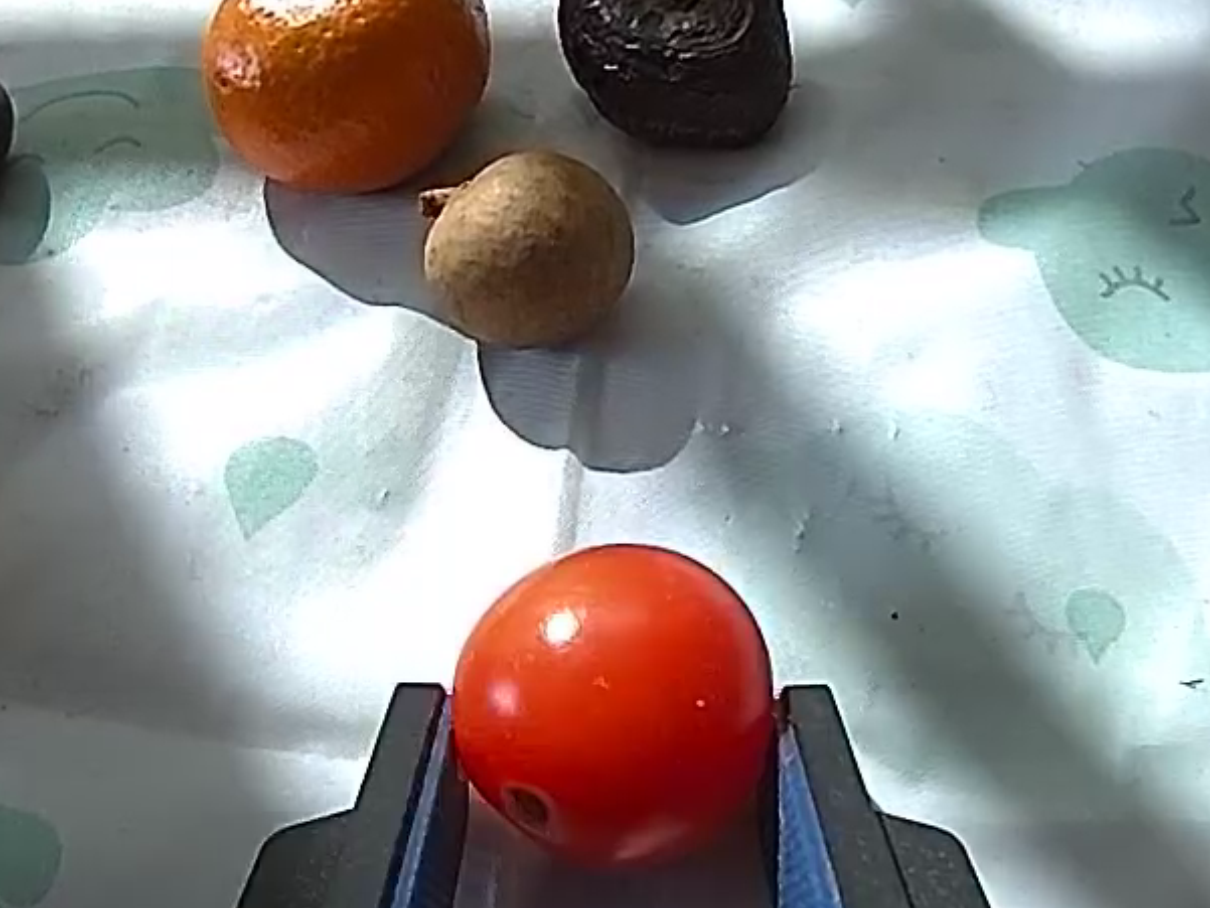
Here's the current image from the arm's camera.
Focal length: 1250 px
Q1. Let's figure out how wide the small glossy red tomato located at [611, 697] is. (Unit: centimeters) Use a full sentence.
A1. A grasp on the small glossy red tomato located at [611, 697] requires a jaw opening of about 2.9 centimeters.

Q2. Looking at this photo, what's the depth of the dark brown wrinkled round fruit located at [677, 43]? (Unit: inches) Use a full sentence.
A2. The estimated depth of the dark brown wrinkled round fruit located at [677, 43] from the camera is 6.6 inches.

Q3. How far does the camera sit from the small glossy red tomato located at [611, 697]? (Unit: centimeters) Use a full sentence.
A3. From the viewpoint of this photo, the small glossy red tomato located at [611, 697] is 10.5 centimeters away.

